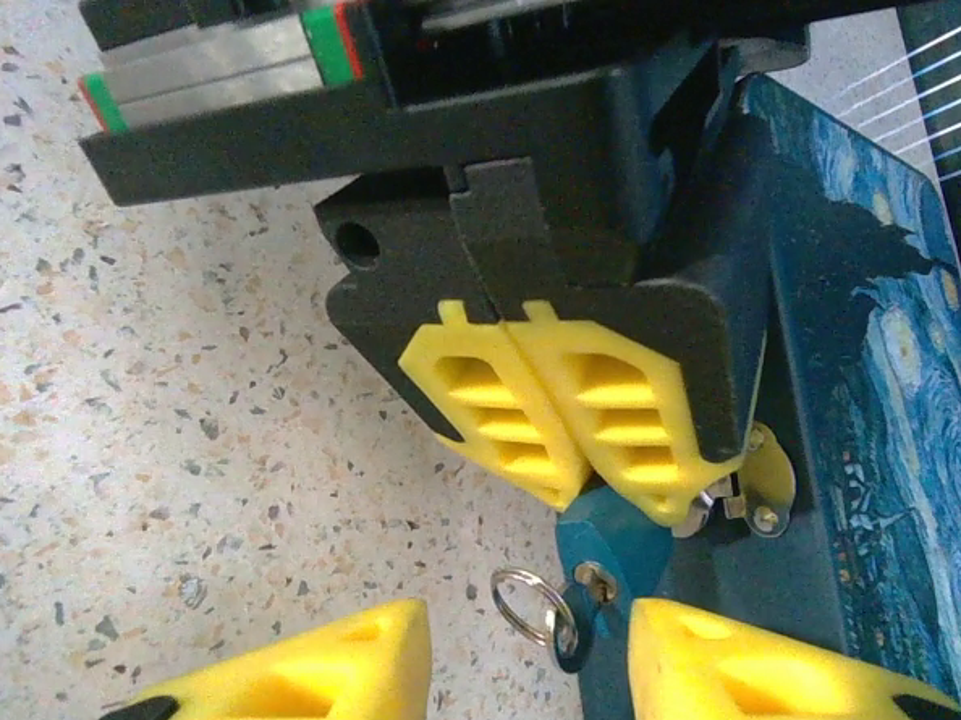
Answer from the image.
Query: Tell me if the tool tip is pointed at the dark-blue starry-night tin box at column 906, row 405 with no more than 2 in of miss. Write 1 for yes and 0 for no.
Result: 0
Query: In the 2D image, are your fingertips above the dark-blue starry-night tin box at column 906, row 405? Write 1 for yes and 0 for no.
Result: 0.
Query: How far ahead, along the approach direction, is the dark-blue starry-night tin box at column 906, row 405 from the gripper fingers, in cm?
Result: 7.1 cm.
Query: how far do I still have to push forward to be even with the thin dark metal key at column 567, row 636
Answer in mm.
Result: 6 mm.
